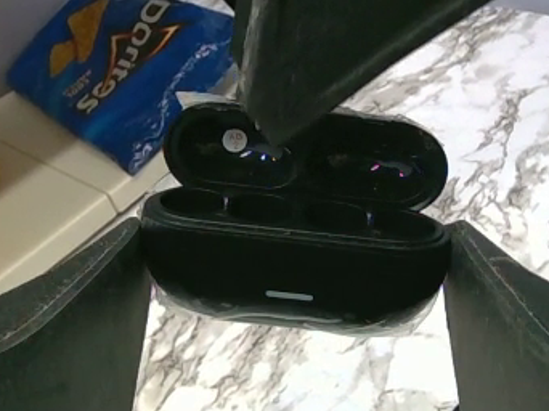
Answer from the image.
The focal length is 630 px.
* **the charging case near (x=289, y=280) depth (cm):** 13.1
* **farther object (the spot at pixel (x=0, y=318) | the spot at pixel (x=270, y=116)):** spot at pixel (x=270, y=116)
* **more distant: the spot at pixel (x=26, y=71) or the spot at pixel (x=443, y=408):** spot at pixel (x=26, y=71)
